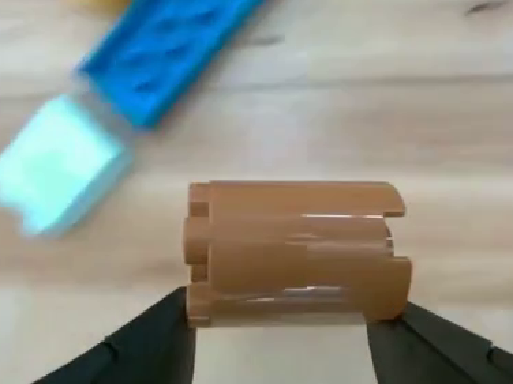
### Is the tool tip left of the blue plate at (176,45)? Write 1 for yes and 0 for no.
0

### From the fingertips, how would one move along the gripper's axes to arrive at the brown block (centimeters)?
right by 0.0, up by 2.3 and back by 1.9

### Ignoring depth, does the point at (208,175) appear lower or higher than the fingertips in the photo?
higher

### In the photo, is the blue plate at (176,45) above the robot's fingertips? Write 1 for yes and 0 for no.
1

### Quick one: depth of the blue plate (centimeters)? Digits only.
15.1

